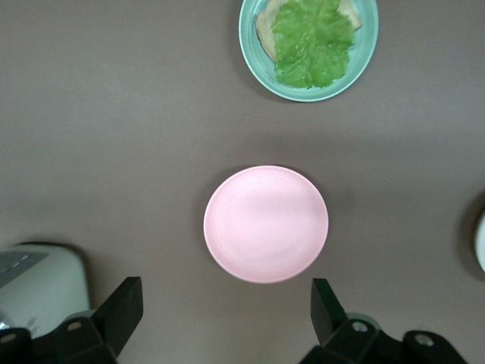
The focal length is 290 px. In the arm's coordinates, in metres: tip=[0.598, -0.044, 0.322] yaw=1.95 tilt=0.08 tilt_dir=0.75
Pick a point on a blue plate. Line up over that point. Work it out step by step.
Blue plate: at (260, 64)
Spot straight below the gripper: (233, 193)
Gap right in the image ≈ 0.046 m
Gap up in the image ≈ 0.196 m
Image right, in the arm's axes = (cos(yaw), sin(yaw)) = (cos(1.95), sin(1.95)) = (-0.370, 0.929)
Image up, in the arm's axes = (-sin(yaw), cos(yaw)) = (-0.929, -0.370)
Move = gap right × image right + gap up × image up = 0.046 × (-0.370, 0.929) + 0.196 × (-0.929, -0.370) = (-0.199, -0.030) m
Target = tip + move = (0.598, -0.044) + (-0.199, -0.030) = (0.399, -0.074) m
Distance to move = √((-0.199)² + (-0.030)²) = 0.201 m
Lined up before the move (within 0.02 m)? 0.201 ≥ 0.02, so no
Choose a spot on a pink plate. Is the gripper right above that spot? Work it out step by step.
Pink plate: at (267, 216)
Spot straight below the gripper: (233, 193)
Gap right in the image ≈ 0.056 m
Gap up in the image ≈ -0.042 m
Image right, in the arm's axes = (cos(yaw), sin(yaw)) = (cos(1.95), sin(1.95)) = (-0.370, 0.929)
Image up, in the arm's axes = (-sin(yaw), cos(yaw)) = (-0.929, -0.370)
Move = gap right × image right + gap up × image up = 0.056 × (-0.370, 0.929) + (-0.042) × (-0.929, -0.370) = (0.018, 0.068) m
Target = tip + move = (0.598, -0.044) + (0.018, 0.068) = (0.616, 0.024) m
Distance to move = √(0.018² + 0.068²) = 0.070 m
Lined up (within 0.02 m)? 0.070 ≥ 0.02, so no
